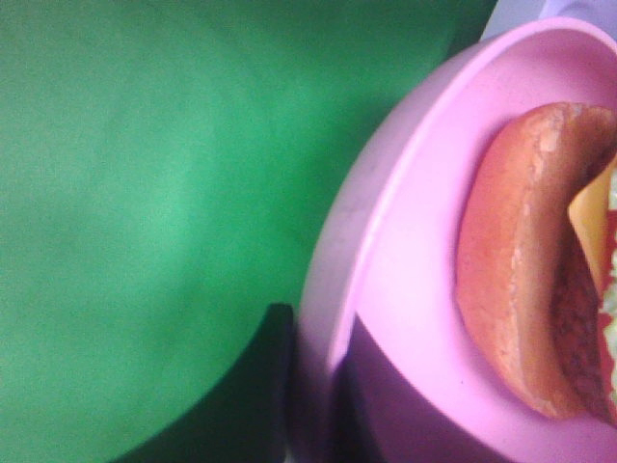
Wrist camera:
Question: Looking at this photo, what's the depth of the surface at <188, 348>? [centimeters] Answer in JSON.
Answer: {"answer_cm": 19.6}

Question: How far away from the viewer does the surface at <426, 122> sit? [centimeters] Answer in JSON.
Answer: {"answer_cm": 9.8}

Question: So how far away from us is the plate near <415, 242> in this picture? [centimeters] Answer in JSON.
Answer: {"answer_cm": 14.3}

